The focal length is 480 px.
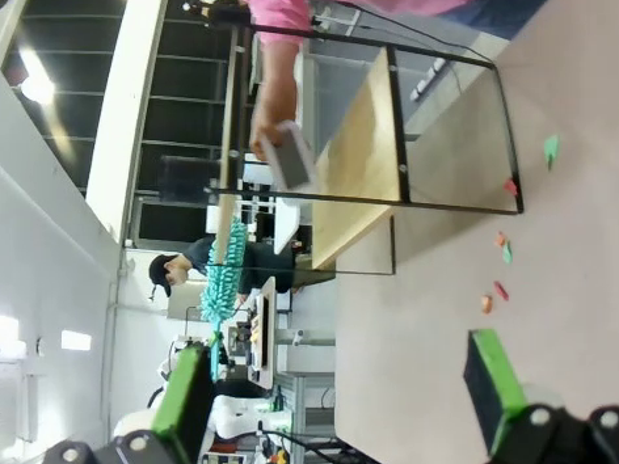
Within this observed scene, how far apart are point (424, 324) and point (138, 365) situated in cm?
505.1

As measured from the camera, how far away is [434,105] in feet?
9.315

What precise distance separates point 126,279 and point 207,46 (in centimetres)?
290.4

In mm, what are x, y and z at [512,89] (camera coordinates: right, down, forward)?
(266, -182, 567)

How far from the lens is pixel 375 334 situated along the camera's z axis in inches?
40.50

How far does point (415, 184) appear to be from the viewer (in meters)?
0.883

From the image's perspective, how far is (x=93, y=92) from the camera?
4.785 meters

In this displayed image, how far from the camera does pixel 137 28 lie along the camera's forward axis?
4.925 m

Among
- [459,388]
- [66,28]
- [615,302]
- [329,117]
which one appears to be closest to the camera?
[615,302]

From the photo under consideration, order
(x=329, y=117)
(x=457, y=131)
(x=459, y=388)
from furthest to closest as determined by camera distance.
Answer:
(x=329, y=117) → (x=457, y=131) → (x=459, y=388)

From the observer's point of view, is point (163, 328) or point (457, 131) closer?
point (457, 131)

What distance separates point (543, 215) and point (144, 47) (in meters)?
5.343

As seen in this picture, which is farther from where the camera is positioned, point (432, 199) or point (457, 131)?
point (432, 199)

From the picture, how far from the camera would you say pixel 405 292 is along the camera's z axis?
2.918 feet

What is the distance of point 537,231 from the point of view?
50.9 cm

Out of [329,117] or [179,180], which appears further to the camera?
[329,117]

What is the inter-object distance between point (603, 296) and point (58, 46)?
5.742m

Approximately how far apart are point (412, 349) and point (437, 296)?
0.420 feet

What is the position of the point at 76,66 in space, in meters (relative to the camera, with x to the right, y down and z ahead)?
(-2.608, -1.875, 4.732)

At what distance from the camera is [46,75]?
4636 millimetres

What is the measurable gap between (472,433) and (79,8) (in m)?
5.825

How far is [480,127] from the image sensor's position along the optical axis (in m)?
0.648

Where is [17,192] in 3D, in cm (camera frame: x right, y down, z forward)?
(-212.1, -28.3, 303.3)
